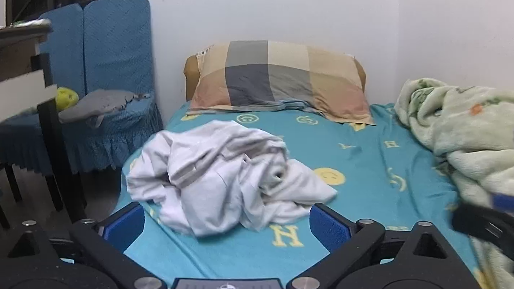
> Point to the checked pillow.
(279, 79)
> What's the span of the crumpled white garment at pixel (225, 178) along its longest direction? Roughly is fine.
324 mm
